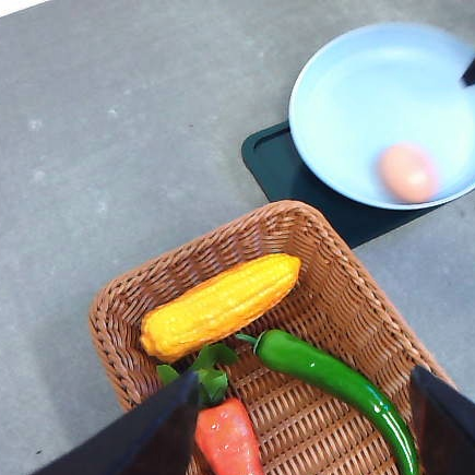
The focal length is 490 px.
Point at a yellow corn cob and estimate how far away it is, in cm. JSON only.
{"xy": [218, 306], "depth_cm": 37.8}
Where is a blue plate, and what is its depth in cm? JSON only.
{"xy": [383, 86], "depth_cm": 54.9}
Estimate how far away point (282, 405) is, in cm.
39.1
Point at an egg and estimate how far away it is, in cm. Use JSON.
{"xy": [408, 175], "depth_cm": 48.0}
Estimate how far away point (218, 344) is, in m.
0.384
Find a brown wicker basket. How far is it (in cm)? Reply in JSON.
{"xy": [331, 470], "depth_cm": 36.8}
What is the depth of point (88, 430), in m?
0.390
